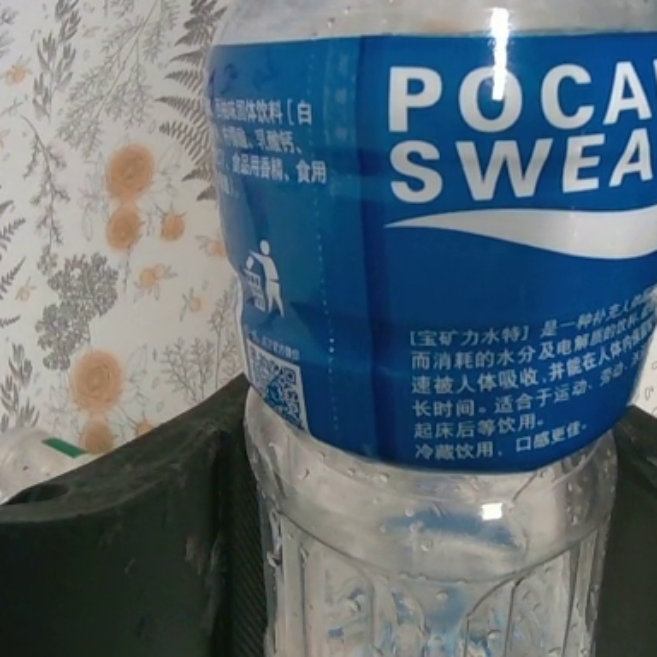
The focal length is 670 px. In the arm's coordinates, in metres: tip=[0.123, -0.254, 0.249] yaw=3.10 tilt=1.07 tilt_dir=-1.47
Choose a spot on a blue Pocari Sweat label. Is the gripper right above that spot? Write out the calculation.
Blue Pocari Sweat label: at (452, 250)
Where the gripper would land: (425, 369)
Offset right in the picture ≈ 0.026 m
Offset up in the picture ≈ 0.007 m
Picture right, in the arm's axes = (cos(yaw), sin(yaw)) = (cos(3.10), sin(3.10)) = (-0.999, 0.042)
Picture up, in the arm's axes = (-sin(yaw), cos(yaw)) = (-0.042, -0.999)
Move = offset right * picture right + offset up * picture up = 0.026 * (-0.999, 0.042) + 0.007 * (-0.042, -0.999) = (-0.026, -0.006) m
New position = tip + move = (0.123, -0.254) + (-0.026, -0.006) = (0.097, -0.260) m
Distance to move = sqrt((-0.026)^2 + (-0.006)^2) = 0.027 m
Lined up (within 0.02 m)? 0.027 >= 0.02, so no
